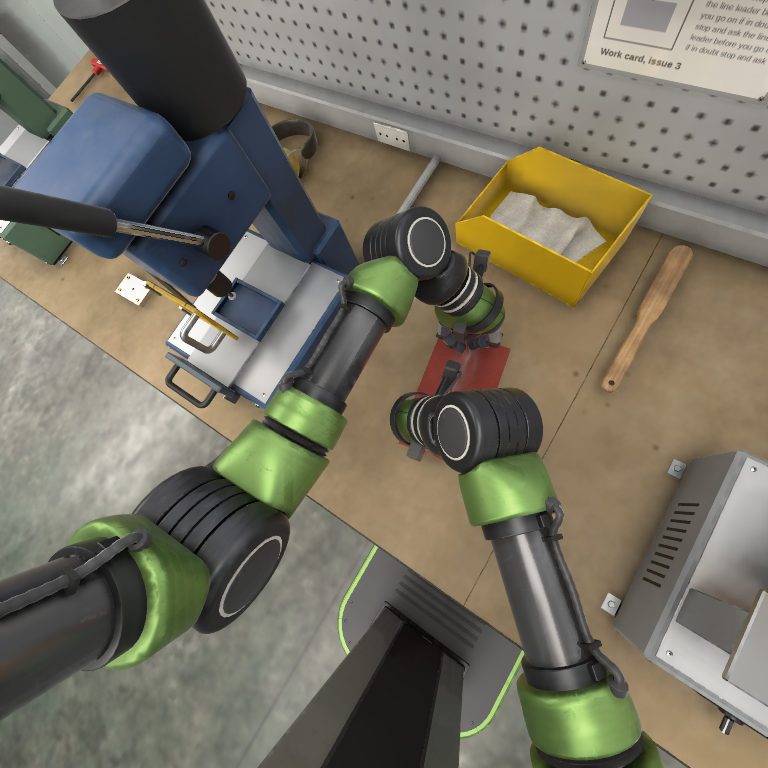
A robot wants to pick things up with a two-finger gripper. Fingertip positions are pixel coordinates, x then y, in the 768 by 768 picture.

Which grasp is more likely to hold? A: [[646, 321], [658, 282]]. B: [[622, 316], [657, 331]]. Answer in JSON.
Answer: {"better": "B", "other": "too_narrow"}

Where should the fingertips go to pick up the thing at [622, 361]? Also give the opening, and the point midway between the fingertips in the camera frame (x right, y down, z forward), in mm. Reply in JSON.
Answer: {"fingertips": [[624, 317], [656, 330]], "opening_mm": 49, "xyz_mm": [402, -94, 624]}

